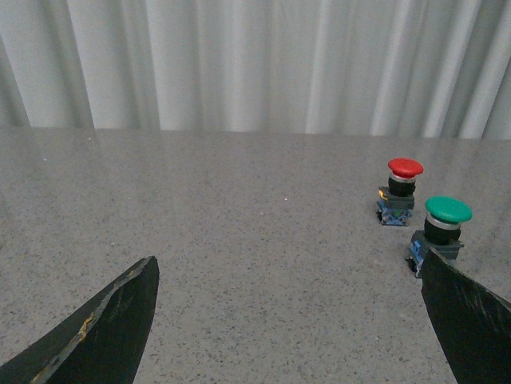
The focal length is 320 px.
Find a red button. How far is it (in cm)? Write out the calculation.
Position in the image: (403, 167)
Endpoints: (390, 168), (422, 168)
Apparent size = 422 − 390 = 32 px
True size ≈ 3.5 cm
Depth = focal length × true size / apparent size = 320 × 3.5 / 32 = 35.0 cm
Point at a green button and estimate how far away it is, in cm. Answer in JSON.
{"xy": [445, 208], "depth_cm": 27.6}
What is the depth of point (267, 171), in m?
0.517
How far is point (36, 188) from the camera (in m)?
0.457
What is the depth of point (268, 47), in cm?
63.0
